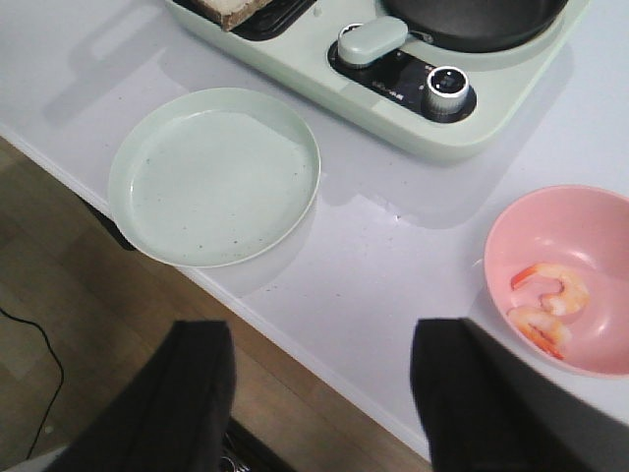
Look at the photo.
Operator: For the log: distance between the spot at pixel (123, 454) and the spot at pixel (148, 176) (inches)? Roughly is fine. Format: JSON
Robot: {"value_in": 16}
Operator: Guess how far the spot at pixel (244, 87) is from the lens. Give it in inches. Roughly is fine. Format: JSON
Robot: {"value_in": 19}
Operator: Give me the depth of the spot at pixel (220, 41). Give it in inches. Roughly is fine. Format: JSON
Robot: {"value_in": 18}
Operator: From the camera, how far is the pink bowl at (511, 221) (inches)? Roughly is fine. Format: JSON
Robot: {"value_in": 14}
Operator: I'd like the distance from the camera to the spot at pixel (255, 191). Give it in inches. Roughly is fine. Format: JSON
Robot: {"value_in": 17}
